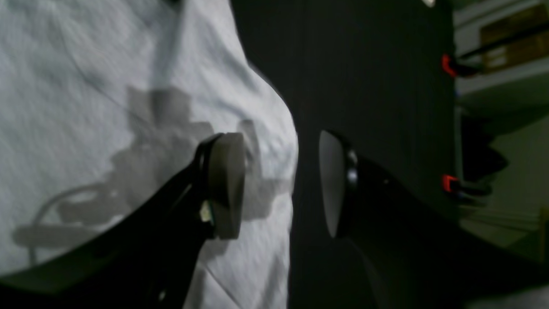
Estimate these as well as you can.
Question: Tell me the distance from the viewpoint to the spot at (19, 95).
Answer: 153 millimetres

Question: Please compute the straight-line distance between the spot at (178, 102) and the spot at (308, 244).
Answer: 195 millimetres

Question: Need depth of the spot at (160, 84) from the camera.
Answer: 200 millimetres

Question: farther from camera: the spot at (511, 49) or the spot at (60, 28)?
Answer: the spot at (511, 49)

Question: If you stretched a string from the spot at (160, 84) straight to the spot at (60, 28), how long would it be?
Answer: 69 millimetres

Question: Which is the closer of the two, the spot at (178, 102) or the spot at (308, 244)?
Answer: the spot at (178, 102)

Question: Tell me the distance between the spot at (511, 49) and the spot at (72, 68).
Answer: 1781 millimetres

